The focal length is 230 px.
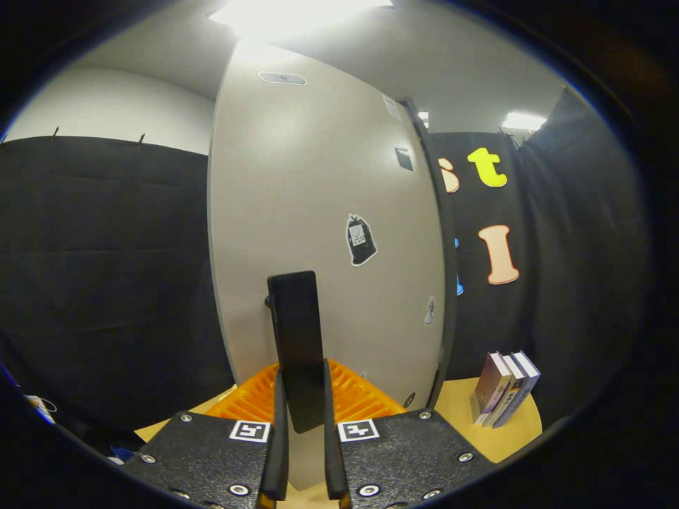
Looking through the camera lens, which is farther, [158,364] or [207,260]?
[207,260]

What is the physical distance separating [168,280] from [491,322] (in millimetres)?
1597

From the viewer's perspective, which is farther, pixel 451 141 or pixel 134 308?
pixel 451 141

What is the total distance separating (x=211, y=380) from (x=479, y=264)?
154.6 cm

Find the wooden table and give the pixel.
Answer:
(487, 435)

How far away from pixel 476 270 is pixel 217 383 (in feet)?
4.950

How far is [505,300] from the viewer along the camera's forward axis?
0.913m

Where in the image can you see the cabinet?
(311,212)

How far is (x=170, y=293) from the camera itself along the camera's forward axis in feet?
2.876

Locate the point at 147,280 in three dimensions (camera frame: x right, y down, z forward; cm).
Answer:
(-85.8, 12.6, 77.5)

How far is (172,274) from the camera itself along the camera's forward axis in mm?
902

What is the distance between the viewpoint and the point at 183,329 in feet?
2.939

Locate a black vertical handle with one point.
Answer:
(297,338)

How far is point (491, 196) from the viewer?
39.36 inches

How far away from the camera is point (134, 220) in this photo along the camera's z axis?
2.389 ft

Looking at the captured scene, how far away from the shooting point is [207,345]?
977mm

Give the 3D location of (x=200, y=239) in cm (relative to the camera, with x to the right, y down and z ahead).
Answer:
(-73.8, -10.2, 108.0)

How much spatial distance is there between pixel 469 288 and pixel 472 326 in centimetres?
21.9

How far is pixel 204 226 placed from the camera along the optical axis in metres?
1.112
